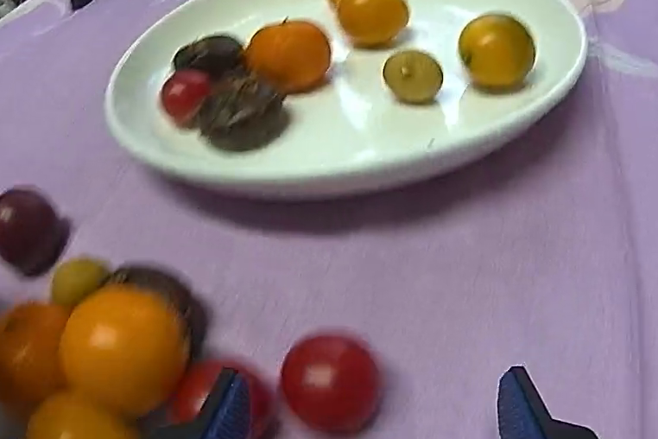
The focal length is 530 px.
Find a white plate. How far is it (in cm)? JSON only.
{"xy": [357, 164], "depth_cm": 17.9}
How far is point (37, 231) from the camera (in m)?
0.20
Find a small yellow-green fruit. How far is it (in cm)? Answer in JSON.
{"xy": [411, 75], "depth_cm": 23.9}
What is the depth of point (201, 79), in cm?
24.7
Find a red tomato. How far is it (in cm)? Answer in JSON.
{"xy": [330, 381], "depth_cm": 13.9}
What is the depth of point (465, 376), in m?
0.16
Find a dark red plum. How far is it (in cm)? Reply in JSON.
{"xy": [24, 230], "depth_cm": 20.0}
